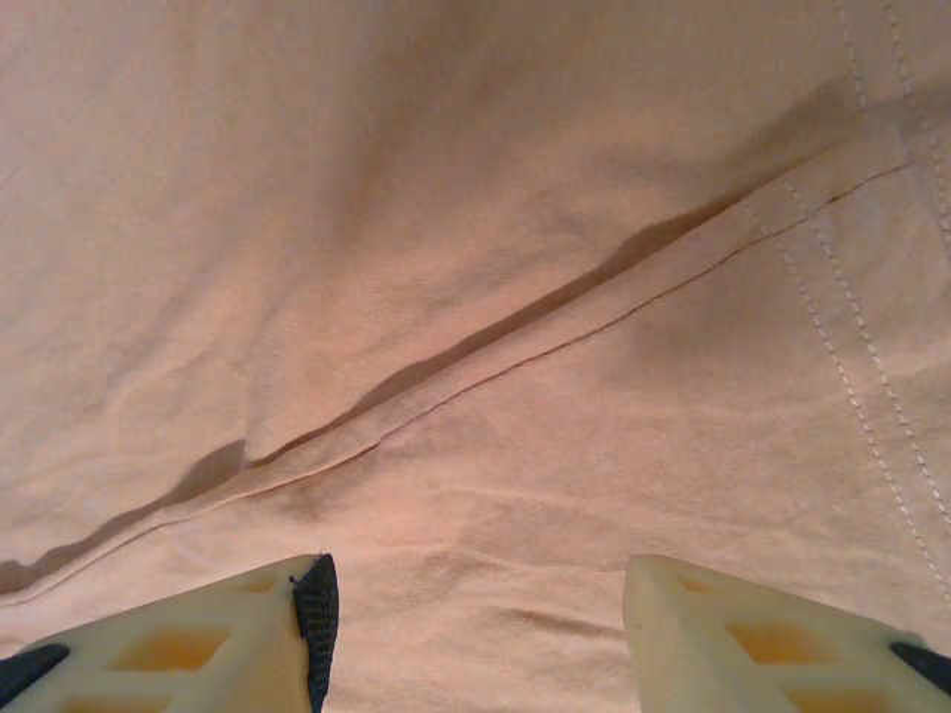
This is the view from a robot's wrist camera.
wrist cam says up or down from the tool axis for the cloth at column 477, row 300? up
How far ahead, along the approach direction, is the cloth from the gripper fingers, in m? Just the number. 0.056
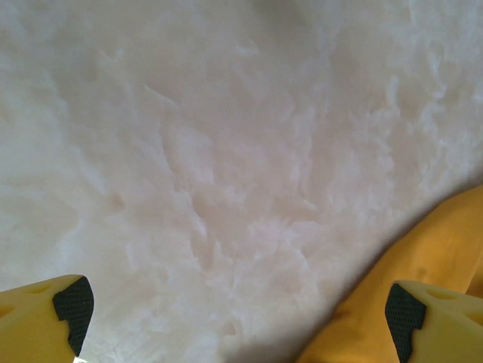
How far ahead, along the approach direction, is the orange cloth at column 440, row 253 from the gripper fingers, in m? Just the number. 0.142
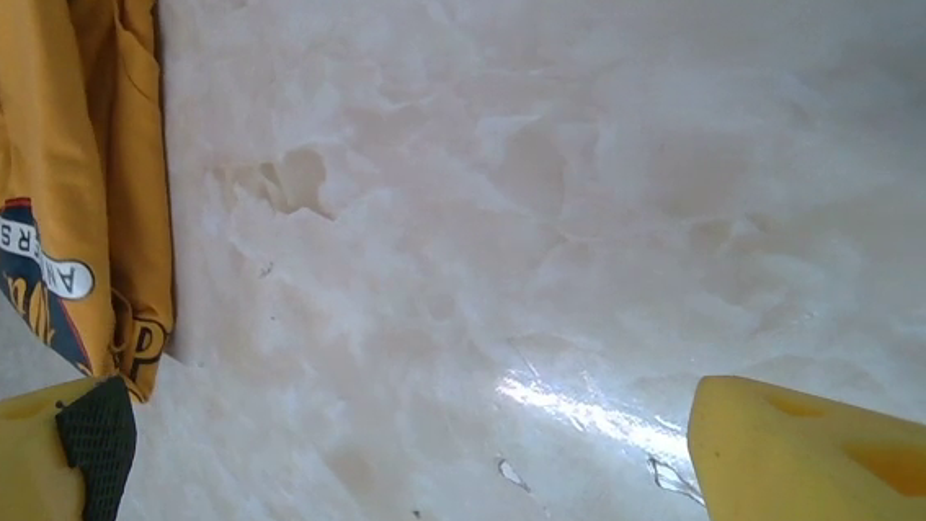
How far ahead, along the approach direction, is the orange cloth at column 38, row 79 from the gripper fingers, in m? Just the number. 0.194
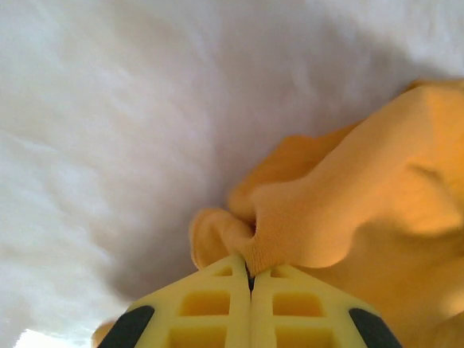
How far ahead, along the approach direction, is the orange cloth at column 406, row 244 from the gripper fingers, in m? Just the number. 0.131
